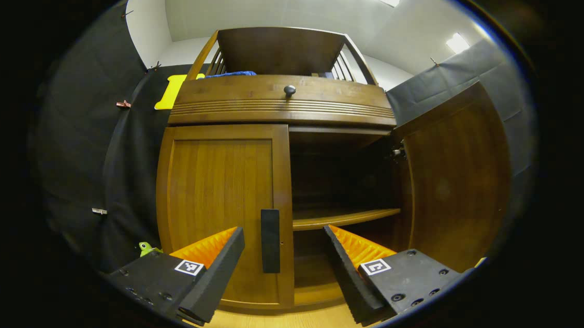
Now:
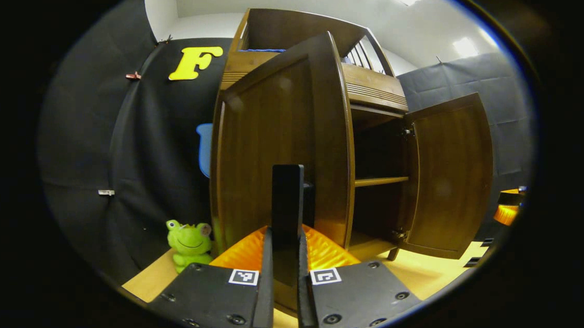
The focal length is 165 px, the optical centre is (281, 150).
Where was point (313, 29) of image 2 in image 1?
[286, 44]
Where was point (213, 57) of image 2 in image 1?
hidden
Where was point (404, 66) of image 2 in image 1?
[399, 76]
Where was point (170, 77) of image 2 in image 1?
[155, 106]
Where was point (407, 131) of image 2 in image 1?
[396, 151]
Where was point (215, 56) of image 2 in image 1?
hidden
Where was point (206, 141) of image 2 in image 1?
hidden
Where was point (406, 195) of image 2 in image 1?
[398, 231]
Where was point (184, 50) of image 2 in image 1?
[170, 78]
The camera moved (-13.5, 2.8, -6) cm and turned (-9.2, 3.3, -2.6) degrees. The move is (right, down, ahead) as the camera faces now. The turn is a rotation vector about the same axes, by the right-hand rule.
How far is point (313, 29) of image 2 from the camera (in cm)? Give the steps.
Match in image 1: (286, 44)
Lens distortion: too large to triangulate
Estimated depth ~ 60.7 cm
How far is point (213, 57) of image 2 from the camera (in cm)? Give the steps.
Match in image 1: hidden, so can't triangulate
Estimated depth ~ 82.3 cm
